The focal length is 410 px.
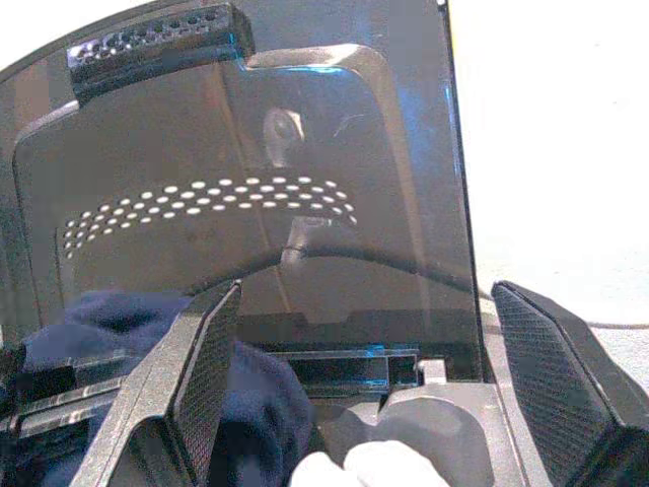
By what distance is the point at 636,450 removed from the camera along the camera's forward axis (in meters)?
0.065

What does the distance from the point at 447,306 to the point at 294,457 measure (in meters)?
0.148

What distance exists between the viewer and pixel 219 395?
9.2 cm

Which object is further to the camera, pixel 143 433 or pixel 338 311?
pixel 338 311

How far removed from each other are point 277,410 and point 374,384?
0.096m

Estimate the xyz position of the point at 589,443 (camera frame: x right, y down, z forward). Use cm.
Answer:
(4.6, 3.6, 7.1)

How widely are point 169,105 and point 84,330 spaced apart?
0.186 meters

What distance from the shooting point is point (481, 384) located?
0.264m

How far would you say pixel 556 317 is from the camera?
0.281 feet

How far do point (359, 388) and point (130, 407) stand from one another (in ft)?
0.807

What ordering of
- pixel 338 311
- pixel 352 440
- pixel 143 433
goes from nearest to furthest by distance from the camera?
1. pixel 143 433
2. pixel 352 440
3. pixel 338 311

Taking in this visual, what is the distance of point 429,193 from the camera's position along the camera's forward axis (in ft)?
0.942

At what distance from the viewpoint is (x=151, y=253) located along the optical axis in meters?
0.373

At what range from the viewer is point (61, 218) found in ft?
1.262

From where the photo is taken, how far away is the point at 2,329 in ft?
1.352

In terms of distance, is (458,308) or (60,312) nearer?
(458,308)

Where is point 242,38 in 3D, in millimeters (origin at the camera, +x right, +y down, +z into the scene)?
(-60, -148, 300)

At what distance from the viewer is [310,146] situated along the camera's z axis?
309 millimetres

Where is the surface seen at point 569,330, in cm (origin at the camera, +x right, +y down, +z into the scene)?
(4.9, 1.8, 8.2)

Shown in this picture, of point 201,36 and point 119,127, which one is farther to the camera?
point 119,127

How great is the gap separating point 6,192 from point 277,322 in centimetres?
29.1

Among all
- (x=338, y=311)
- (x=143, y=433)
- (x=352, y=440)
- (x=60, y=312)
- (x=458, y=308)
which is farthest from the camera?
(x=60, y=312)

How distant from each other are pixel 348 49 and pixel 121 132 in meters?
0.204
